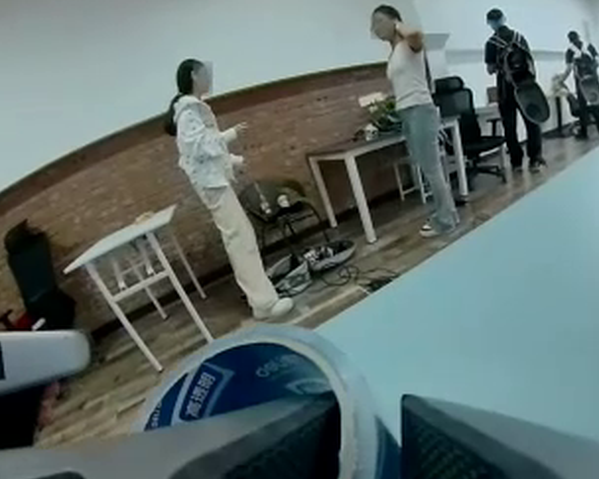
Question: What depth does the camera see the surface at [491, 133] at? Tell me briefly.
Answer: Roughly 8.4 feet.

Question: The surface at [127, 399] or the surface at [156, 290]: which one is nearer the camera? Tell me briefly.
Answer: The closer one is the surface at [127, 399].

Question: How far away from the viewer does the surface at [359, 62] sit? Tell me briefly.
Answer: Somewhere near 8.2 feet.

Question: How far do you reckon the surface at [192, 138] is from the surface at [156, 290]? Tell me briefly.
Answer: Roughly 4.7 feet in a straight line.

Question: Between the surface at [491, 133] and the surface at [416, 198], how far is it? Tell me briefly.
Answer: Roughly 3.5 feet.

